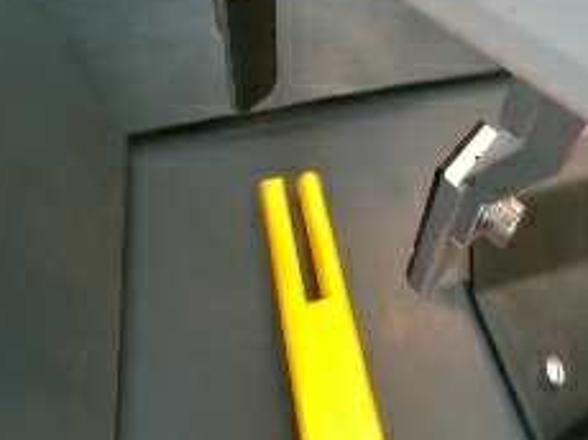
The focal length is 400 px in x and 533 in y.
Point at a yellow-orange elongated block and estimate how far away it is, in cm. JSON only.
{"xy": [341, 431], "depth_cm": 19.3}
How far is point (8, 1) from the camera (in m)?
0.251
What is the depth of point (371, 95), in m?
0.329
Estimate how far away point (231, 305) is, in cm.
23.9
